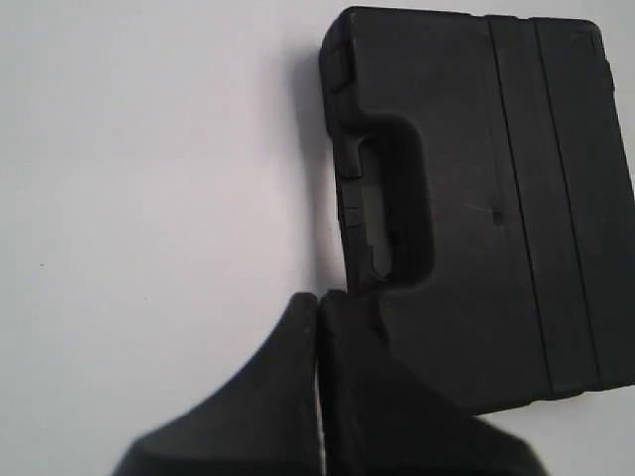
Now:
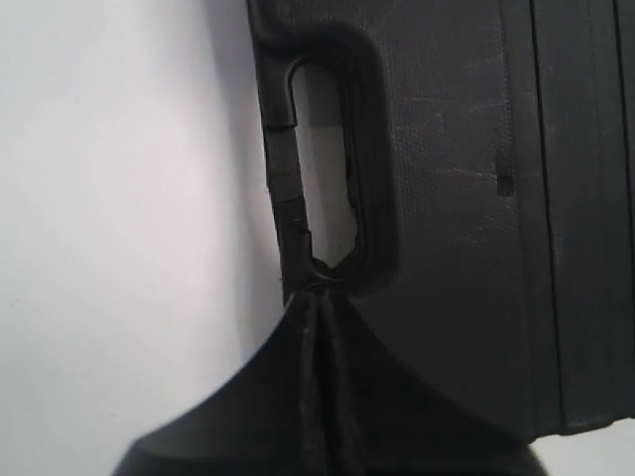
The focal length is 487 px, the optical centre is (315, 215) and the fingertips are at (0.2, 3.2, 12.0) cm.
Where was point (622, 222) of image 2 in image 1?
[571, 246]
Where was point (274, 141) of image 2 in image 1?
[346, 186]
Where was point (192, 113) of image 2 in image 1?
[280, 172]
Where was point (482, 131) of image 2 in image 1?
[482, 183]
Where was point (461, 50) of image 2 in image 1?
[467, 135]
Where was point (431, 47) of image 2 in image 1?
[449, 133]
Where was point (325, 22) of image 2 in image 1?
[386, 114]
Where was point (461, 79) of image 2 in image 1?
[468, 152]
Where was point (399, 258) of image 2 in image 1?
[434, 261]
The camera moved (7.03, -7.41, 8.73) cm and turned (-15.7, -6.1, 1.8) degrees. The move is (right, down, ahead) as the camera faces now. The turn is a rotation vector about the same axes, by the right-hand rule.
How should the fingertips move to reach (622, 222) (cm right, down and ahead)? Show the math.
Same point in image 1: (571, 246)
Lens distortion: small
Corrected for the turn = (571, 246) rotated by (15.7, 6.1, -1.8) degrees = (648, 99)
Parallax in y = 99 - 222 = -123 px
Pixels from centre = 99 - 215 = -116 px
Depth = (focal length * move down - pixels from centre * move ahead) / parallax = (487 * (-7.41) - (-116) * 8.73) / (-123) = (-3608.67 - (-1012.68)) / (-123) = -2595.99 / (-123) = 21.1 cm
Right of the camera: about 13.1 cm
Down from the camera: about 0.3 cm
From the fingertips = (right, down, depth) - fingertips = (13.1, 0.3, 21.1) - (0.2, 3.2, 12.0) = (12.9, -2.9, 9.1) cm
Between the fingers? no
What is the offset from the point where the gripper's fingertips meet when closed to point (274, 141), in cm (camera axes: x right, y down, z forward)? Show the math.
Same point in image 1: (346, 186)
Lens distortion: small
Corrected for the turn = (346, 186) rotated by (15.7, 6.1, -1.8) degrees = (399, 43)
Parallax in x = 399 - 274 = 125 px
Pixels from centre = 399 - 315 = 84 px
Depth = (focal length * move right - pixels from centre * move ahead) / parallax = (487 * 7.03 - 84 * 8.73) / 125 = (3423.61 - 733.32) / 125 = 2690.29 / 125 = 21.5 cm
Right of the camera = (x - centre x) * depth / focal length = (274 - 315) * 21.5 / 487 = -1.8 cm
Down from the camera = (y - centre y) * depth / focal length = (141 - 215) * 21.5 / 487 = -3.3 cm
From the fingertips = (right, down, depth) - fingertips = (-1.8, -3.3, 21.5) - (0.2, 3.2, 12.0) = (-2.0, -6.5, 9.5) cm
Between the fingers? no
